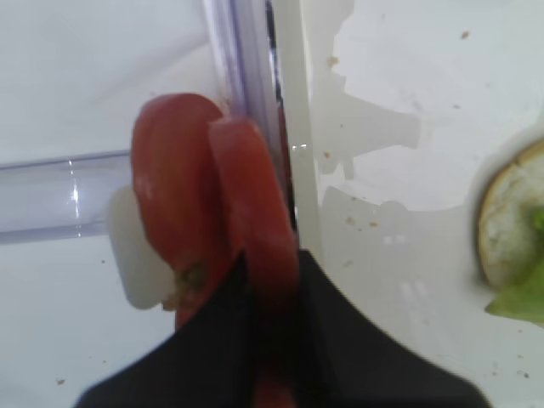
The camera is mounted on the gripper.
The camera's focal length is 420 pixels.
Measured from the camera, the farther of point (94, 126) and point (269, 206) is point (94, 126).
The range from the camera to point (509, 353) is 19.3 cm.
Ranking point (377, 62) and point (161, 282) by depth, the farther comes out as point (377, 62).
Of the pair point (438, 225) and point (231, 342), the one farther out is point (438, 225).
